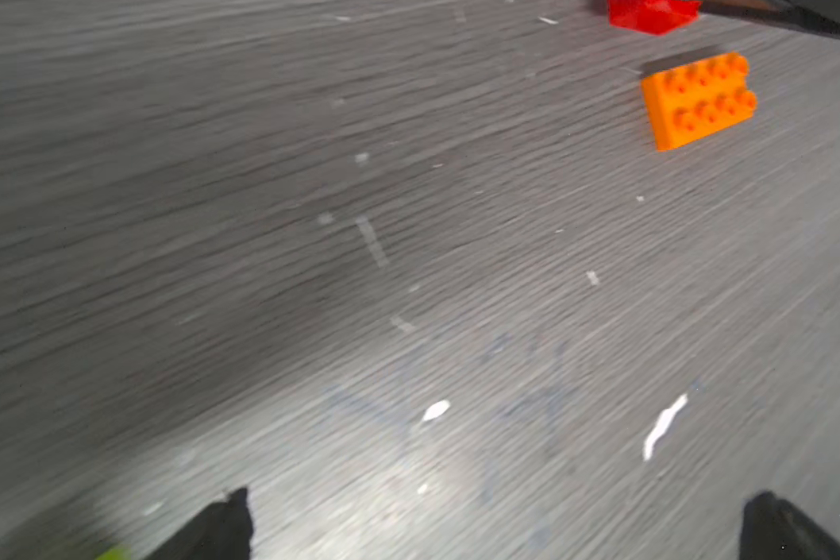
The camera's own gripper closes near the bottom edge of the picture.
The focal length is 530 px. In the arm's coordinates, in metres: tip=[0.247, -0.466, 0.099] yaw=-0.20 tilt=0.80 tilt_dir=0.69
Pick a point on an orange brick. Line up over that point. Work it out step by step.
Orange brick: at (699, 99)
Spot straight below the gripper: (344, 444)
Offset right in the image ≈ 0.153 m
Offset up in the image ≈ 0.125 m
Image right, in the arm's axes = (cos(yaw), sin(yaw)) = (cos(-0.20), sin(-0.20)) = (0.980, -0.199)
Image up, in the arm's axes = (-sin(yaw), cos(yaw)) = (0.199, 0.980)
Move = offset right * image right + offset up * image up = 0.153 * (0.980, -0.199) + 0.125 * (0.199, 0.980) = (0.175, 0.092) m
Goal = tip + move = (0.247, -0.466) + (0.175, 0.092) = (0.422, -0.374) m
Distance to move = sqrt(0.175^2 + 0.092^2) = 0.198 m
Already lined up (within 0.02 m)? 0.198 >= 0.02, so no
